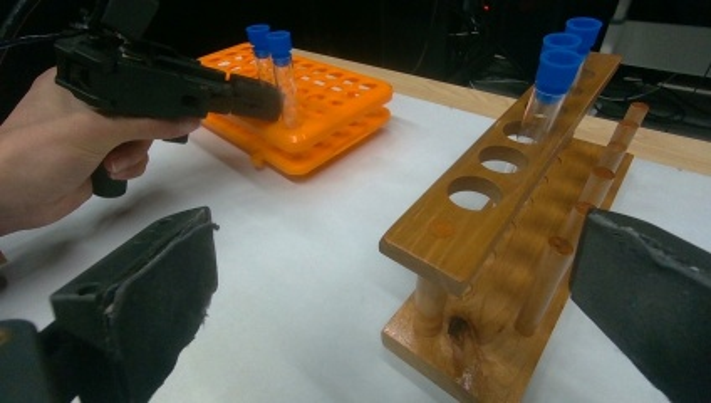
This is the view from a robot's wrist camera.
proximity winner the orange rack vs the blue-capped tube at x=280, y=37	The blue-capped tube.
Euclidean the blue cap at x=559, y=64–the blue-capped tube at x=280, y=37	7 inches.
